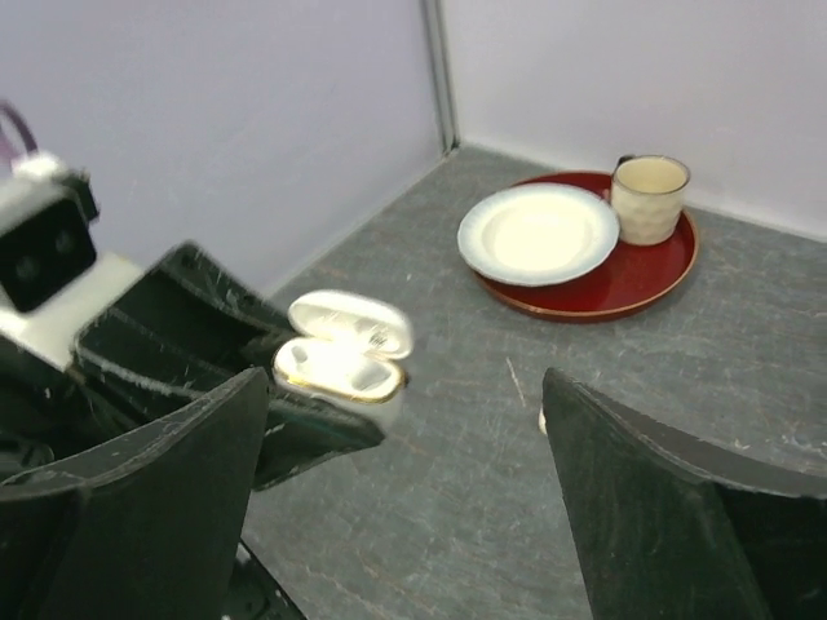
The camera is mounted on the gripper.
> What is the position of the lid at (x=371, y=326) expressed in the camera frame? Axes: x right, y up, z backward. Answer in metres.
(-0.016, -0.006, -0.201)
